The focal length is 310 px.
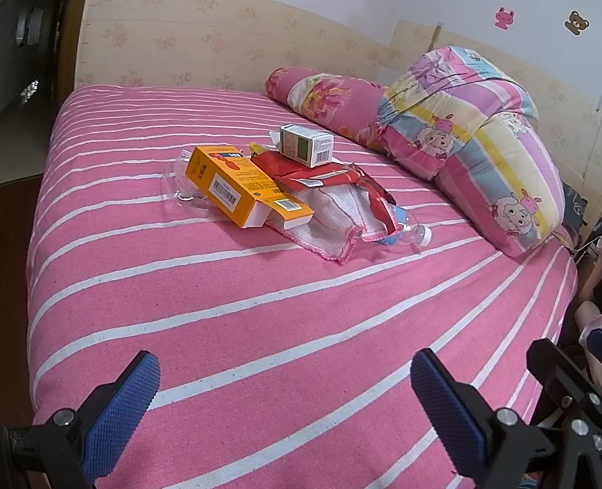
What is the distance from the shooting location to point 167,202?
0.364m

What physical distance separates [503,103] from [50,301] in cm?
96.1

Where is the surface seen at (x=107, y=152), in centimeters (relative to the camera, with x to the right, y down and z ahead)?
(-33.4, -16.8, 44.2)

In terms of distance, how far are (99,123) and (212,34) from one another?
109.4 centimetres

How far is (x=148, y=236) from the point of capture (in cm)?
30.2

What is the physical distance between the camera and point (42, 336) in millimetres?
191

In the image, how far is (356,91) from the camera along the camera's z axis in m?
0.942

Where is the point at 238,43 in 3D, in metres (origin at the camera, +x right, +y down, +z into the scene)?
(-0.321, -1.118, 1.398)

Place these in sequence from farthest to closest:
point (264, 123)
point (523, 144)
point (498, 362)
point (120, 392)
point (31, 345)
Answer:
point (264, 123), point (523, 144), point (498, 362), point (31, 345), point (120, 392)

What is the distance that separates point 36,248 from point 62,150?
0.918ft

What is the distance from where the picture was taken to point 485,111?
0.614 metres

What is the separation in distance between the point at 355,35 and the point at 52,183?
83.02 inches

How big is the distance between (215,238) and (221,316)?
10.8 cm

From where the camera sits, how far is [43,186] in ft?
1.293

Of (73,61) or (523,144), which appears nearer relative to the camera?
(523,144)

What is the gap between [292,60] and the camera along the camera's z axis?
5.422 ft

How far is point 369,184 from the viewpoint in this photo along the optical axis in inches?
15.83

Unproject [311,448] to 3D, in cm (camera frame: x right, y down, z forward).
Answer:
(1.0, 14.2, 18.0)

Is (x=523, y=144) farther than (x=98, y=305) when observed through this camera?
Yes

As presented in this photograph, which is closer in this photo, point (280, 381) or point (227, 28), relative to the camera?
point (280, 381)

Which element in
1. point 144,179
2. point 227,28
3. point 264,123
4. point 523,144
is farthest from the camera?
point 227,28

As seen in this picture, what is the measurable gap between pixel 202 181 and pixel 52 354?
9.90 inches

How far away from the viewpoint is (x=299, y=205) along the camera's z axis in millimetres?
356
